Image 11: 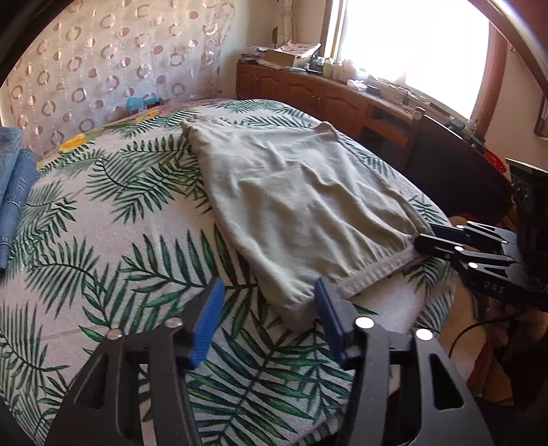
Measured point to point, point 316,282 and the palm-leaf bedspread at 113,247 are 6.0 inches apart.
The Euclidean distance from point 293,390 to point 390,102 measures 58.6 inches.
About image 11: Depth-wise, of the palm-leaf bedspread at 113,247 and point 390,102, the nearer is the palm-leaf bedspread at 113,247.
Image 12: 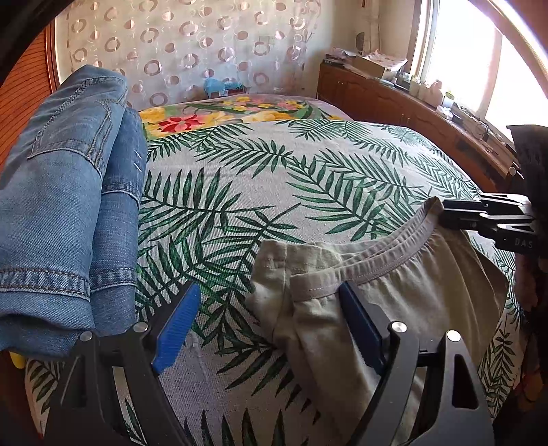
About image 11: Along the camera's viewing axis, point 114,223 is 5.9 inches out.
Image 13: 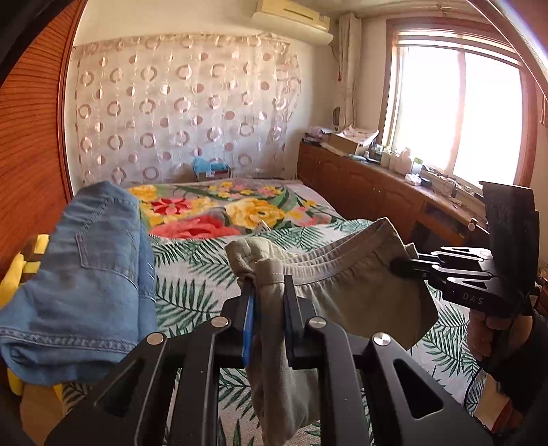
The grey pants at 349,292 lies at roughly 5.5 inches from the camera.
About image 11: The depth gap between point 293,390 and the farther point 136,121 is 30.8 inches.
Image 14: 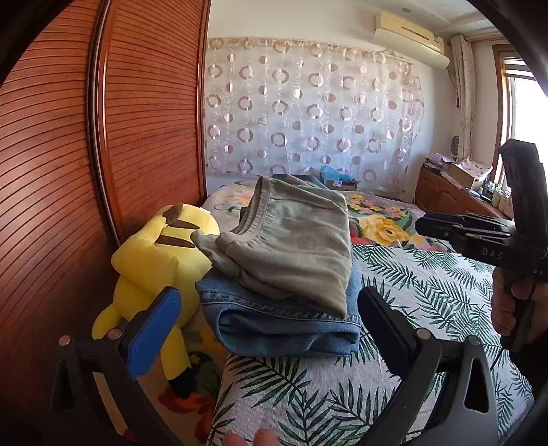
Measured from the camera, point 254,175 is 78.7 inches away.
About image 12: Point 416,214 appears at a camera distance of 5.4 inches.
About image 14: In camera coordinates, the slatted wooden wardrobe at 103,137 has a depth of 15.1 inches.
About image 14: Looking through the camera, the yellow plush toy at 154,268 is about 14.7 inches away.
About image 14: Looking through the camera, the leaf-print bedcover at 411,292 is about 11.4 inches away.
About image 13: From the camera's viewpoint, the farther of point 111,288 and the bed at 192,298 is the bed at 192,298.
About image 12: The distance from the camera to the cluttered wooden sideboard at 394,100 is 41.7 inches.
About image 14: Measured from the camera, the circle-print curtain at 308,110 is 64.7 inches away.
